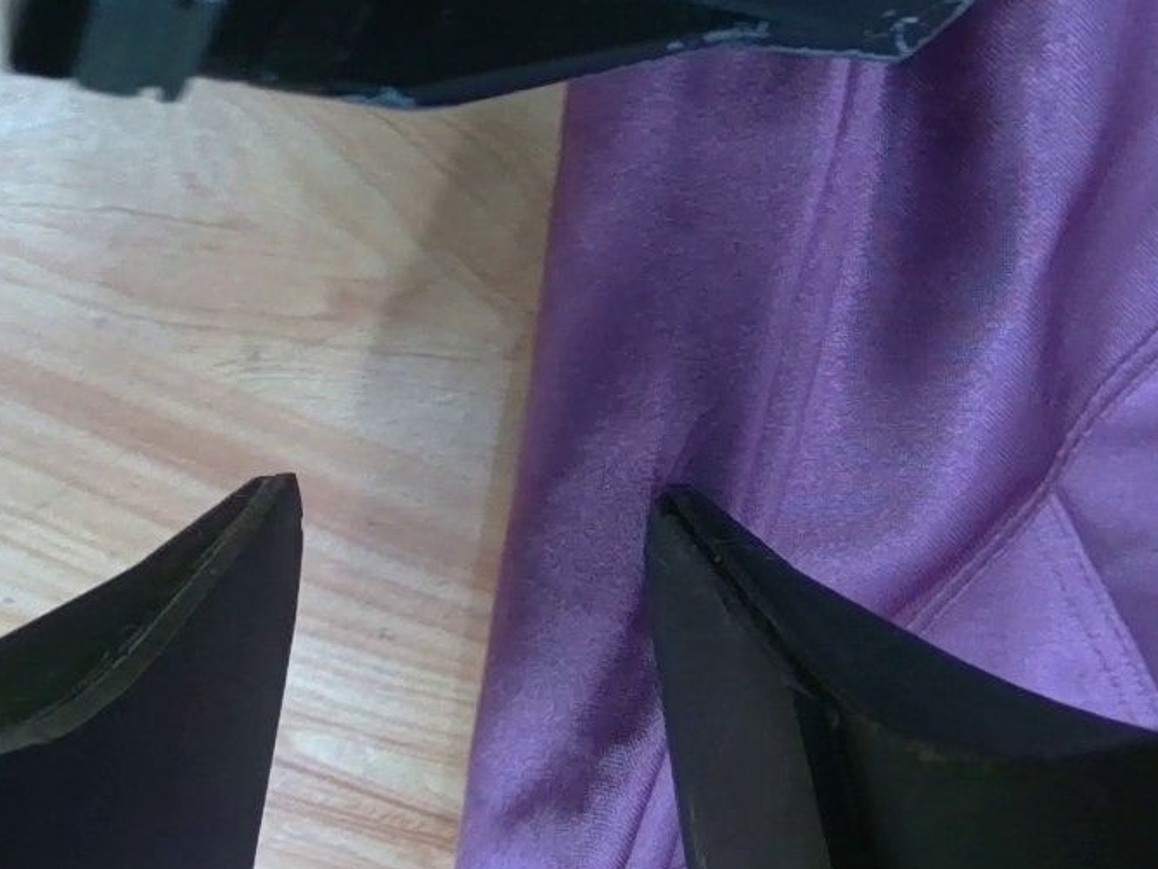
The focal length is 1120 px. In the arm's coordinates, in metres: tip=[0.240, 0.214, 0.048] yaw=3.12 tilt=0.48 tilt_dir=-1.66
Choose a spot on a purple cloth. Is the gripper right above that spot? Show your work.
Purple cloth: pixel (1082, 308)
Spot straight below the gripper: (463, 403)
Offset right in the picture ~ 0.096 m
Offset up in the picture ~ 0.015 m
Picture right, in the arm's axes = (cos(yaw), sin(yaw)) = (cos(3.12), sin(3.12)) = (-1.000, 0.022)
Picture up, in the arm's axes = (-sin(yaw), cos(yaw)) = (-0.022, -1.000)
Move = offset right * picture right + offset up * picture up = 0.096 * (-1.000, 0.022) + 0.015 * (-0.022, -1.000) = (-0.096, -0.013) m
Target = tip + move = (0.240, 0.214) + (-0.096, -0.013) = (0.144, 0.201) m
Length of the move = sqrt((-0.096)**2 + (-0.013)**2) = 0.097 m
Lined up (within 0.02 m)? 0.097 >= 0.02, so no
